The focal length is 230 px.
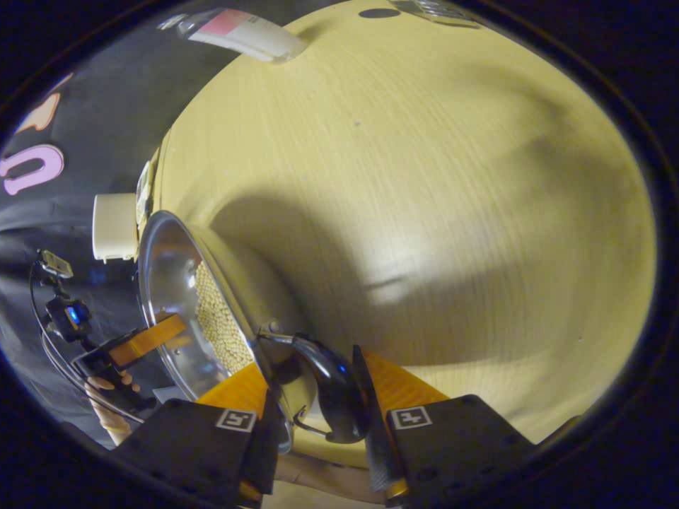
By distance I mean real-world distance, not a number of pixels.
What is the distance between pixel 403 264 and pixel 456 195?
0.059m

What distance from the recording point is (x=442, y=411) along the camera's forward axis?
5.7 centimetres

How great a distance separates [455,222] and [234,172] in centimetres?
22.3

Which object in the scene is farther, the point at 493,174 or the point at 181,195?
the point at 181,195

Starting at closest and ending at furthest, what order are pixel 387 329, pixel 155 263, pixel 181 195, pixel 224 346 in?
pixel 387 329 < pixel 155 263 < pixel 224 346 < pixel 181 195

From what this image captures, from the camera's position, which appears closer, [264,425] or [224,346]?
[264,425]

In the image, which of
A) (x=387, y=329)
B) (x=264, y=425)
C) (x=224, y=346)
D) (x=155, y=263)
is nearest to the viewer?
(x=264, y=425)

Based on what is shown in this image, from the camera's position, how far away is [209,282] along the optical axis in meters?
0.244

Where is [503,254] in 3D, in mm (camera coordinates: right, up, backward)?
(96, 0, -107)

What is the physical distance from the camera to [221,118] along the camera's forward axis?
0.235m

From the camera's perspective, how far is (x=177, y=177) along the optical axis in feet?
1.016

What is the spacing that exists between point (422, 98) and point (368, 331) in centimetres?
19.5

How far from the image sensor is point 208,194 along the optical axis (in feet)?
0.814

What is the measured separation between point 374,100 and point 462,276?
0.505ft

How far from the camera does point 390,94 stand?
127 mm

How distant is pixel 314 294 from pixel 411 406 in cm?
12.3

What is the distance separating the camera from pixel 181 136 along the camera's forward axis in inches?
12.31

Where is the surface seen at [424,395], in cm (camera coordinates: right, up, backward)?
(3.8, -6.8, -7.5)

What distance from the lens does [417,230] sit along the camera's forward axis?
0.437ft

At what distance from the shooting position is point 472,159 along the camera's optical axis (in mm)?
109

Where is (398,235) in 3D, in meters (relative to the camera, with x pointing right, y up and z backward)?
(0.037, 0.013, -0.140)

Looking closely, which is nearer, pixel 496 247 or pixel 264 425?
pixel 264 425

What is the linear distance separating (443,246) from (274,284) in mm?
109
